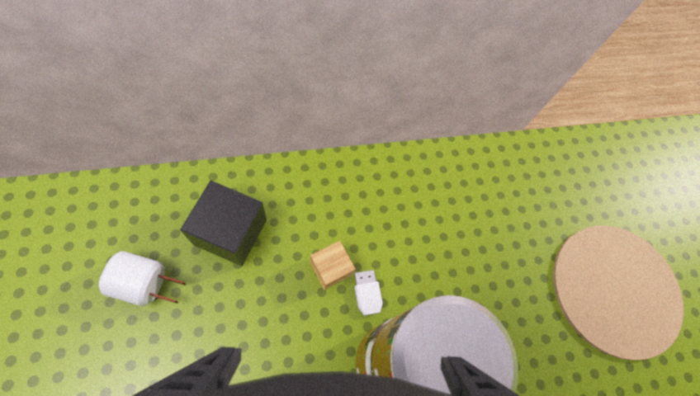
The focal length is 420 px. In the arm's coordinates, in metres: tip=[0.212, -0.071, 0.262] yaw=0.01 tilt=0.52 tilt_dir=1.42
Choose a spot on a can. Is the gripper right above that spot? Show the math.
Can: pixel (437, 337)
Going straight down, the gripper lands at: (319, 362)
Error right in the picture ≈ 0.041 m
Error up in the picture ≈ 0.010 m
Picture right, in the arm's axes = (cos(yaw), sin(yaw)) = (cos(0.01), sin(0.01)) = (1.000, 0.010)
Picture up, in the arm's axes = (-sin(yaw), cos(yaw)) = (-0.010, 1.000)
Move = error right × picture right + error up × picture up = 0.041 × (1.000, 0.010) + 0.010 × (-0.010, 1.000) = (0.041, 0.010) m
Target = tip + move = (0.212, -0.071) + (0.041, 0.010) = (0.253, -0.061) m
Distance to move = √(0.041² + 0.010²) = 0.042 m
Lined up (within 0.02 m)? 0.042 ≥ 0.02, so no
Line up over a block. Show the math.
Block: pixel (332, 265)
Going straight down, the gripper lands at: (319, 362)
Error right in the picture ≈ 0.004 m
Error up in the picture ≈ 0.063 m
Picture right, in the arm's axes = (cos(yaw), sin(yaw)) = (cos(0.01), sin(0.01)) = (1.000, 0.010)
Picture up, in the arm's axes = (-sin(yaw), cos(yaw)) = (-0.010, 1.000)
Move = error right × picture right + error up × picture up = 0.004 × (1.000, 0.010) + 0.063 × (-0.010, 1.000) = (0.003, 0.063) m
Target = tip + move = (0.212, -0.071) + (0.003, 0.063) = (0.215, -0.008) m
Distance to move = √(0.003² + 0.063²) = 0.063 m
Lined up already (within 0.02 m)? 0.063 ≥ 0.02, so no
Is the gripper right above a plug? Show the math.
Plug: pixel (367, 293)
Going straight down, the gripper lands at: (319, 362)
Error right in the picture ≈ 0.030 m
Error up in the picture ≈ 0.048 m
Picture right, in the arm's axes = (cos(yaw), sin(yaw)) = (cos(0.01), sin(0.01)) = (1.000, 0.010)
Picture up, in the arm's axes = (-sin(yaw), cos(yaw)) = (-0.010, 1.000)
Move = error right × picture right + error up × picture up = 0.030 × (1.000, 0.010) + 0.048 × (-0.010, 1.000) = (0.030, 0.048) m
Target = tip + move = (0.212, -0.071) + (0.030, 0.048) = (0.242, -0.023) m
Distance to move = √(0.030² + 0.048²) = 0.057 m
Lined up (within 0.02 m)? 0.057 ≥ 0.02, so no
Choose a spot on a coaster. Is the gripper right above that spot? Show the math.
Coaster: pixel (617, 293)
Going straight down, the gripper lands at: (319, 362)
Error right in the picture ≈ 0.228 m
Error up in the picture ≈ 0.059 m
Picture right, in the arm's axes = (cos(yaw), sin(yaw)) = (cos(0.01), sin(0.01)) = (1.000, 0.010)
Picture up, in the arm's axes = (-sin(yaw), cos(yaw)) = (-0.010, 1.000)
Move = error right × picture right + error up × picture up = 0.228 × (1.000, 0.010) + 0.059 × (-0.010, 1.000) = (0.227, 0.061) m
Target = tip + move = (0.212, -0.071) + (0.227, 0.061) = (0.439, -0.010) m
Distance to move = √(0.227² + 0.061²) = 0.235 m
Lined up (within 0.02 m)? 0.235 ≥ 0.02, so no
